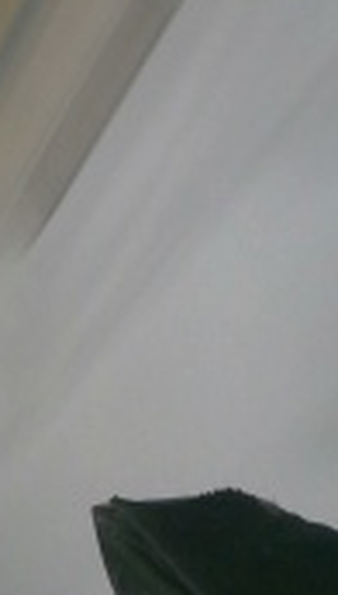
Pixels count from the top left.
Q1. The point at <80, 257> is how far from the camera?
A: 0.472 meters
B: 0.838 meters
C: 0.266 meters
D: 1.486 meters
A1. C

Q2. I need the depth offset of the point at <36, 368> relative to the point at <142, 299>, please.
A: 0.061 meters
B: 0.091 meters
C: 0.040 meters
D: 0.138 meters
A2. C

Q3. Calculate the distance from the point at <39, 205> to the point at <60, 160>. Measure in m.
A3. 0.020 meters.

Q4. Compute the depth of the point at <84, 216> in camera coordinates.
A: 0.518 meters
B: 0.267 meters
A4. B

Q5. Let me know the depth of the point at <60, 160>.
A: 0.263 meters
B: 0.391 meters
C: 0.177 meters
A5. A

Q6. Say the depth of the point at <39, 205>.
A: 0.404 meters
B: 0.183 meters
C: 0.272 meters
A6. C

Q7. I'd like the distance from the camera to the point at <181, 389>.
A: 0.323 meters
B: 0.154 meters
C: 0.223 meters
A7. C

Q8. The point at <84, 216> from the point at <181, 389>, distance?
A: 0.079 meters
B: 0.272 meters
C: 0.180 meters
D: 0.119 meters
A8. A

